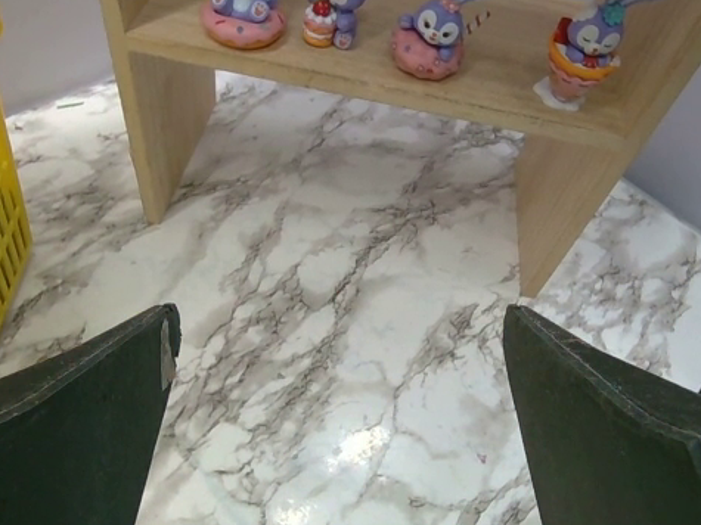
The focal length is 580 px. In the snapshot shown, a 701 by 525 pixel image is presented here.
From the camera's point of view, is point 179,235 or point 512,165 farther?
point 512,165

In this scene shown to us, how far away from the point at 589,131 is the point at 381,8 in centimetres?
19.9

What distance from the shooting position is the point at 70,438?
0.320 ft

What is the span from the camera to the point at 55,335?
49.8cm

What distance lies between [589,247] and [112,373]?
0.620 metres

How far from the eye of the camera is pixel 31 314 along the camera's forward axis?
50.6 centimetres

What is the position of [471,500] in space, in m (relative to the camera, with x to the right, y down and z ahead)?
(0.097, 0.191, 0.464)

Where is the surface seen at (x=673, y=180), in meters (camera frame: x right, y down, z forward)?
(0.413, -0.104, 0.721)

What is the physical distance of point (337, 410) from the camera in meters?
0.494

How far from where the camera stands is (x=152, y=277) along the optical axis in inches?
21.45

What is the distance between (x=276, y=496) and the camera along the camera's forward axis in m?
0.447

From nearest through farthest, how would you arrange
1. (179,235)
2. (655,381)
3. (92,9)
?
1. (655,381)
2. (179,235)
3. (92,9)

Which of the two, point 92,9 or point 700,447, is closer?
point 700,447

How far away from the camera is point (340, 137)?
69.4 cm

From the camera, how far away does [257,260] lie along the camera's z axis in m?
0.573

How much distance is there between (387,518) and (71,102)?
0.563 meters

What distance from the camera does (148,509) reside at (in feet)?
1.409

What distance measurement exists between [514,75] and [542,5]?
128mm

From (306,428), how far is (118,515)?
0.375 metres

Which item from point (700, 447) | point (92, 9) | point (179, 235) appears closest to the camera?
point (700, 447)

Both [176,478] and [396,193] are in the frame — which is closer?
[176,478]

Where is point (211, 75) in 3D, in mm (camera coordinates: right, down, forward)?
(-159, -214, 660)

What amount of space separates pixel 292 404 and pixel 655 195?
0.563 metres
